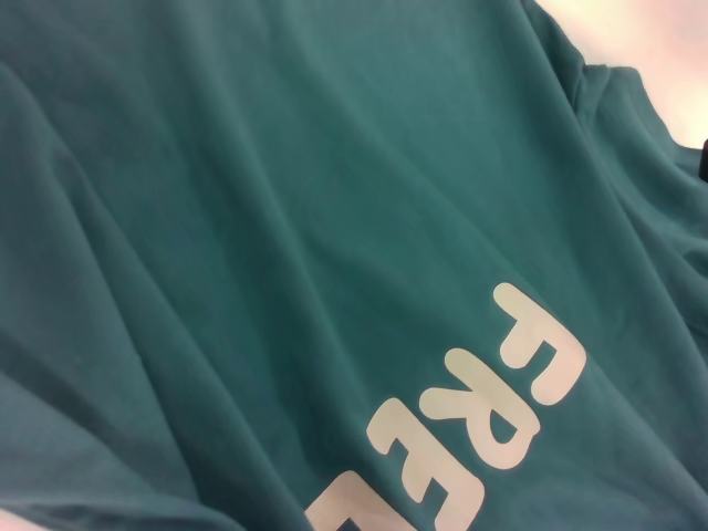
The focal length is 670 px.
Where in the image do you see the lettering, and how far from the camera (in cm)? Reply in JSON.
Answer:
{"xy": [486, 420], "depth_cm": 26.9}

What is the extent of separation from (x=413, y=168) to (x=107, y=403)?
16.2 centimetres

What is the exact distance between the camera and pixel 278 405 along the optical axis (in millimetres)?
241

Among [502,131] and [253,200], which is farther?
[502,131]

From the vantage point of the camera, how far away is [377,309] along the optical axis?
271 millimetres

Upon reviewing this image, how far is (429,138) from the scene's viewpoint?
1.032 ft

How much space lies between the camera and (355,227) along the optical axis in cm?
28.0

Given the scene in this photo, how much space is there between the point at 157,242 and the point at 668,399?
23.0cm

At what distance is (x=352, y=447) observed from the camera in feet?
0.795

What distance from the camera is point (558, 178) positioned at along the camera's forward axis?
12.97 inches

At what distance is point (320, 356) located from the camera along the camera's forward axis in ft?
0.821

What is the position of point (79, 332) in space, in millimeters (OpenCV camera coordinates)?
(-88, 20, 222)

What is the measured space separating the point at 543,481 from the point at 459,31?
22.3 centimetres

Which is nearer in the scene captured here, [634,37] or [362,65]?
[362,65]

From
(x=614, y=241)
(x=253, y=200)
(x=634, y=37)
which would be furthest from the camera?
(x=634, y=37)

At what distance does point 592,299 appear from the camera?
0.313 metres

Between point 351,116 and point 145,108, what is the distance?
8.9cm

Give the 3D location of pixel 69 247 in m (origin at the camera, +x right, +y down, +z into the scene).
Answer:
(-0.094, -0.008, 0.230)
